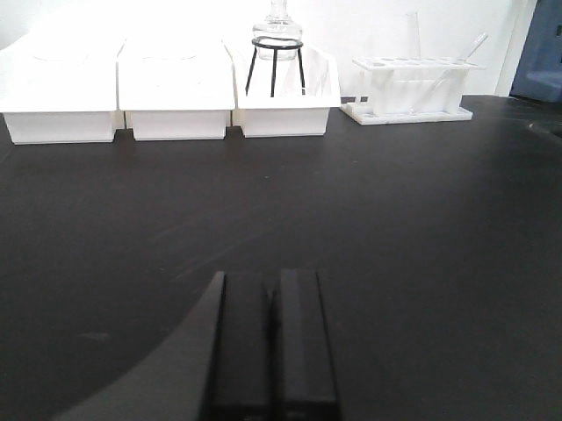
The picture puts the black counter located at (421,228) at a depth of 454 millimetres.
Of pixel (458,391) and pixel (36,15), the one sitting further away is pixel (36,15).
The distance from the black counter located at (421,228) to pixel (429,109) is 394 millimetres.
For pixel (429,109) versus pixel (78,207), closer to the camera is pixel (78,207).
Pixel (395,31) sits 841 millimetres from the camera.
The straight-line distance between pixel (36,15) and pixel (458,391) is 790 millimetres.
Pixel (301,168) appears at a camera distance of 567 millimetres.
